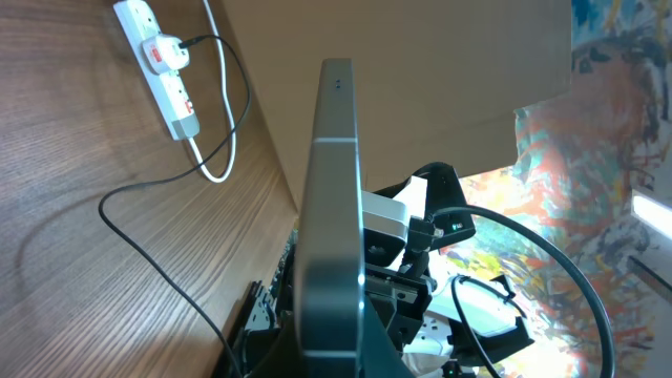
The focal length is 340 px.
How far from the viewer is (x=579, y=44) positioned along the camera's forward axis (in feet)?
7.223

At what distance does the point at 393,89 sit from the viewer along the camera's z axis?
866 mm

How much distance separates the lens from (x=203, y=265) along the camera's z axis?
544 millimetres

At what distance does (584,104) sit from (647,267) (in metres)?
1.406

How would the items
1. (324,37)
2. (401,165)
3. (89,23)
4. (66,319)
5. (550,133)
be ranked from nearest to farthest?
(66,319)
(89,23)
(324,37)
(401,165)
(550,133)

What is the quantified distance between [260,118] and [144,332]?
62.8 cm

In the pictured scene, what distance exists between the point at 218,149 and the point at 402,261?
523 mm

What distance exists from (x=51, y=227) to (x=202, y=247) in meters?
0.239

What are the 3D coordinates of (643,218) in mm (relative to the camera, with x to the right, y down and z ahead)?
(2158, 205, 2375)

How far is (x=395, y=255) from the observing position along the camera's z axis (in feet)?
0.627

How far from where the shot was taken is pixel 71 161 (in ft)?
1.181

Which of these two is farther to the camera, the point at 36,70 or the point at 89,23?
the point at 89,23

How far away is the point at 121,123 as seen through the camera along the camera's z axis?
0.436 m

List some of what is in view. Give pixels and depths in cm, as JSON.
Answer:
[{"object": "socket", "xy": [176, 103], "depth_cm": 52.3}, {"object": "charger", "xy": [164, 54], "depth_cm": 47.3}]

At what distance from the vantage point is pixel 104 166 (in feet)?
1.306

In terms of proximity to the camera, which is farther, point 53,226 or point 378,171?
point 378,171

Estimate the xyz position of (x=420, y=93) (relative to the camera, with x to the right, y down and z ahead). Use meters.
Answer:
(0.212, -0.244, 0.866)

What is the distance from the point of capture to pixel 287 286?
23.8 centimetres
